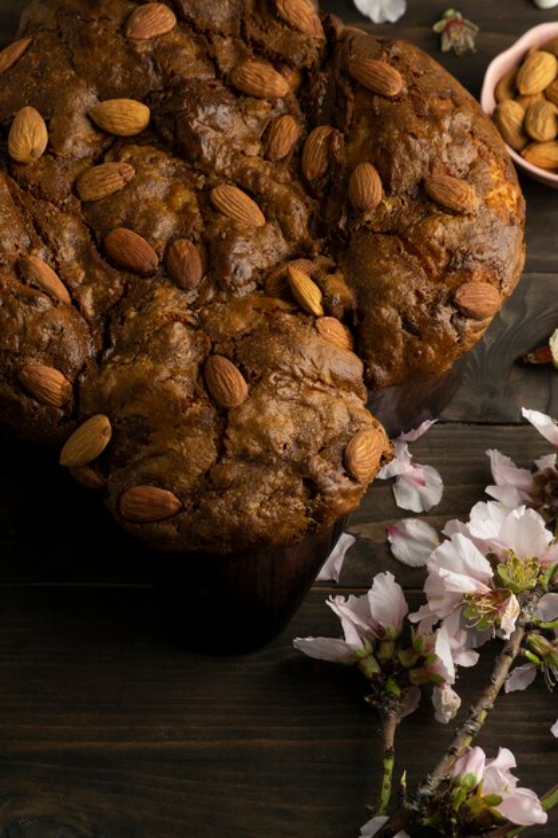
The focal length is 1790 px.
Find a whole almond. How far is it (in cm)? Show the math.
Location: (121, 117)
Edges: (88, 114), (149, 118)
Span in the image = sqrt((149 - 88)^2 + (118 - 114)^2) = 61 px
Actual span ≈ 2.2 cm
Depth = focal length * actual span / span in the image = 1790 * 2.2 / 61 = 64.6 cm
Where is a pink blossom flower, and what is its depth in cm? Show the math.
Location: (360, 621)
Edges: (309, 656), (402, 591)
Span in the image = sqrt((402 - 309)^2 + (656 - 591)^2) = 113 px
Actual span ≈ 4.2 cm
Depth = focal length * actual span / span in the image = 1790 * 4.2 / 113 = 66.5 cm
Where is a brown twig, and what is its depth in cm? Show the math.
Location: (469, 724)
Edges: (388, 837), (543, 588)
Span in the image = sqrt((543 - 388)^2 + (837 - 588)^2) = 293 px
Actual span ≈ 10.2 cm
Depth = focal length * actual span / span in the image = 1790 * 10.2 / 293 = 62.3 cm
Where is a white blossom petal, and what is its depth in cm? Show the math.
Location: (387, 601)
Edges: (380, 573), (398, 632)
Span in the image = sqrt((398 - 380)^2 + (632 - 573)^2) = 62 px
Actual span ≈ 2.3 cm
Depth = focal length * actual span / span in the image = 1790 * 2.3 / 62 = 66.4 cm
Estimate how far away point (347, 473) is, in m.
0.61
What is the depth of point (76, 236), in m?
0.63
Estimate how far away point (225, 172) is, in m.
0.64
